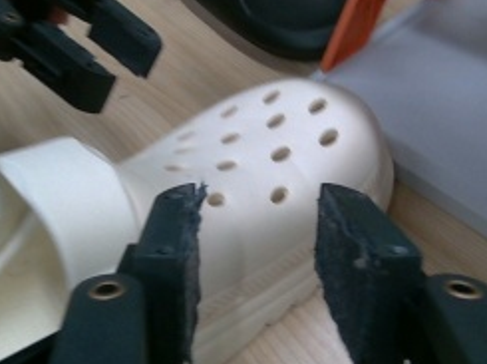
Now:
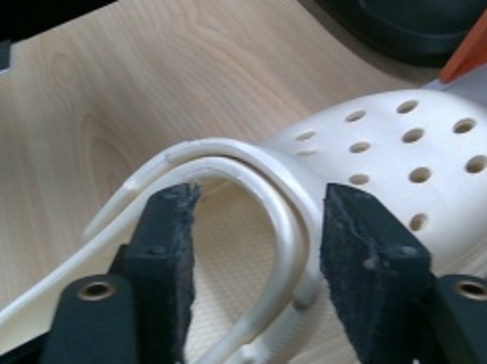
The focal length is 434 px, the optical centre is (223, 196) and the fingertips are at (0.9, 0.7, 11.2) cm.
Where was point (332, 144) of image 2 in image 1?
[207, 138]
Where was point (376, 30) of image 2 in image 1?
[263, 33]
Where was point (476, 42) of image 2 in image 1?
[344, 32]
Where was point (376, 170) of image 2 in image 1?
[243, 155]
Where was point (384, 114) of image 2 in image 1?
[254, 106]
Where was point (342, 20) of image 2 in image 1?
[234, 28]
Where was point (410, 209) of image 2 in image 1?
[272, 185]
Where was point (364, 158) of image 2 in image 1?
[233, 146]
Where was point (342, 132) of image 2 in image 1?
[217, 127]
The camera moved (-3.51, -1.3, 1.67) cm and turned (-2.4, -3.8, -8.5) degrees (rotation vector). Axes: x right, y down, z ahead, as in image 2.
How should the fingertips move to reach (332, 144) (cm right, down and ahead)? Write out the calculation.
Same point in image 1: (207, 138)
Lens distortion: small
Corrected for the turn = (207, 138) rotated by (2.4, 3.8, 8.5) degrees = (246, 120)
Shift in x = 246 - 332 = -86 px
Pixels from centre = 246 - 223 = 23 px
Depth = (focal length × move right - pixels from centre × move ahead) / shift = (434 × (-3.51) - 23 × 1.67) / (-86) = (-1523.34 - 38.41) / (-86) = -1561.75 / (-86) = 18.2 cm
Right of the camera = (x - centre x) × depth / focal length = (332 - 223) × 18.2 / 434 = 4.6 cm
Down from the camera = (y - centre y) × depth / focal length = (144 - 196) × 18.2 / 434 = -2.2 cm
From the fingertips = (right, down, depth) - fingertips = (4.6, -2.2, 18.2) - (0.9, 0.7, 11.2) = (3.7, -2.9, 7.0) cm
Would closing now pinch that exact spot? no
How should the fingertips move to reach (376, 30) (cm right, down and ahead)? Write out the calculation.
Same point in image 1: (263, 33)
Lens distortion: small
Corrected for the turn = (263, 33) rotated by (2.4, 3.8, 8.5) degrees = (319, 20)
Shift in x = 319 - 376 = -57 px
Pixels from centre = 319 - 223 = 96 px
Depth = (focal length × move right - pixels from centre × move ahead) / shift = (434 × (-3.51) - 96 × 1.67) / (-57) = (-1523.34 - 160.32) / (-57) = -1683.66 / (-57) = 29.5 cm
Right of the camera = (x - centre x) × depth / focal length = (376 - 223) × 29.5 / 434 = 10.4 cm
Down from the camera = (y - centre y) × depth / focal length = (30 - 196) × 29.5 / 434 = -11.3 cm
From the fingertips = (right, down, depth) - fingertips = (10.4, -11.3, 29.5) - (0.9, 0.7, 11.2) = (9.5, -12.0, 18.3) cm
Would closing now pinch that exact spot? no
